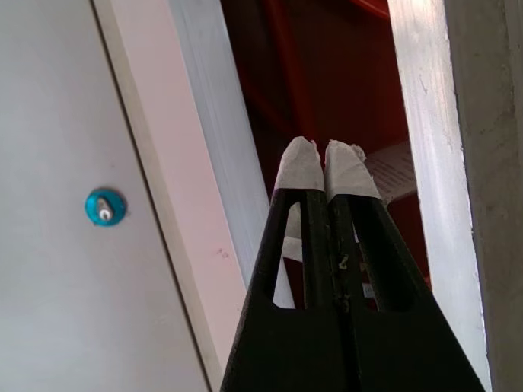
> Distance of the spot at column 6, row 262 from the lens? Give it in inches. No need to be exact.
About 26 inches.
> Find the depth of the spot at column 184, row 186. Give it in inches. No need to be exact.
24 inches or so.
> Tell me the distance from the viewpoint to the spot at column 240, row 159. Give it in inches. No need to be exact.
It's about 16 inches away.
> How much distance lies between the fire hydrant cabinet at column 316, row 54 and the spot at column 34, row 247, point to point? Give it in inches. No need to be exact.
Roughly 17 inches.
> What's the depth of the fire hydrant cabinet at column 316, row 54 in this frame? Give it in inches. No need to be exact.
Its depth is about 21 inches.
